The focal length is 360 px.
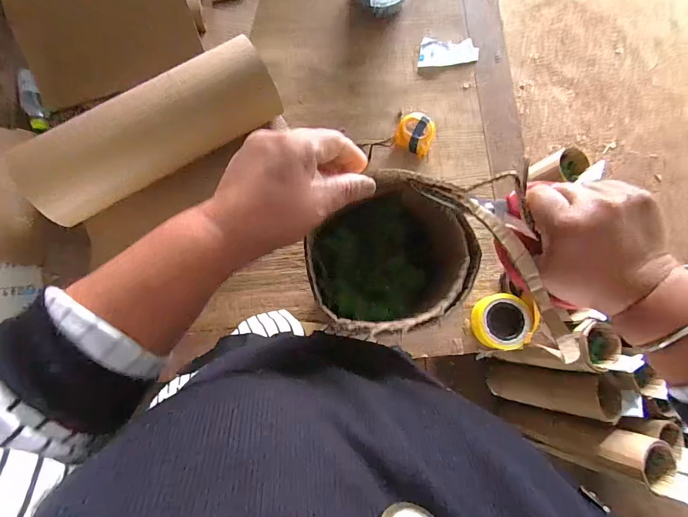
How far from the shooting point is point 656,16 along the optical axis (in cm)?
147.7

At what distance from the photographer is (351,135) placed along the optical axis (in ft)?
2.439

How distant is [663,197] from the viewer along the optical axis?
156.2cm

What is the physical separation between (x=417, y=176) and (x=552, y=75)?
5.355 feet

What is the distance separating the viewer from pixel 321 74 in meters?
0.771

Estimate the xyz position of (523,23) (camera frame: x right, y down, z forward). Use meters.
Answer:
(0.736, -0.960, 1.465)

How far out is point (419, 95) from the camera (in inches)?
31.01

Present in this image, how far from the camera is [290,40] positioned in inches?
30.90

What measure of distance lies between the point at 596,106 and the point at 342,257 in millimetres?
1707

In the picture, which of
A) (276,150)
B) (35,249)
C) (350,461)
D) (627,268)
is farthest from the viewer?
(35,249)

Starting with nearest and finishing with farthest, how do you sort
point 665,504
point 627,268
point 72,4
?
point 627,268 < point 72,4 < point 665,504

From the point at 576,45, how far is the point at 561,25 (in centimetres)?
11.0

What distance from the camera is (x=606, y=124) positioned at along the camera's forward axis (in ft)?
4.908

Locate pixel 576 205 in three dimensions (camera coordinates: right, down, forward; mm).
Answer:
(171, -39, 263)

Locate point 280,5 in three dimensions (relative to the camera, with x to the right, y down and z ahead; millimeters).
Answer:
(-142, -559, 793)

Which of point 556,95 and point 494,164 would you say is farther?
point 556,95

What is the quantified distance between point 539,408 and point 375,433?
1191mm

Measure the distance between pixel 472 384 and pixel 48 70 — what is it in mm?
1492

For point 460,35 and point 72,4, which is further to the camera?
point 460,35

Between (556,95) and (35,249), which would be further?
(556,95)

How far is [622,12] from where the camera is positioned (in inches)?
58.76

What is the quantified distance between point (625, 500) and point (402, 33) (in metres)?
1.266

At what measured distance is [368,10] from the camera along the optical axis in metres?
0.801
